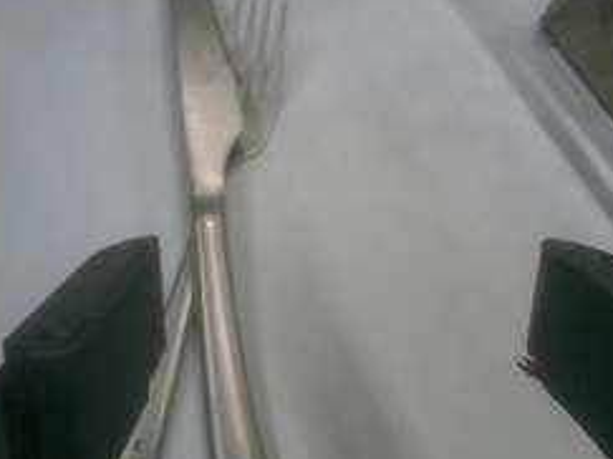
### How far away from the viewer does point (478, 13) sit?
22.5 cm.

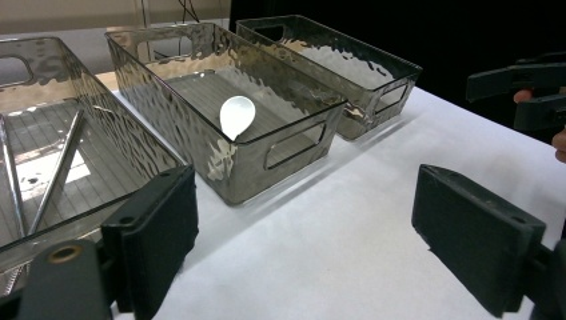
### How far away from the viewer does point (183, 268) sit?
21.9 cm.

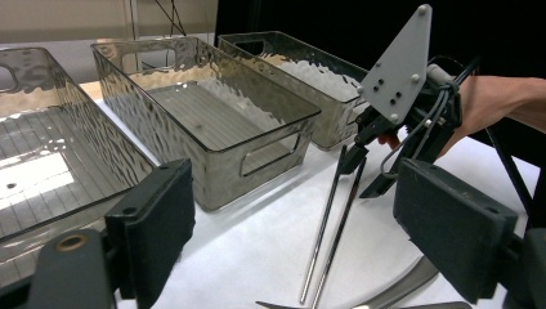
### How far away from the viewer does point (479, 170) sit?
42.6 cm.

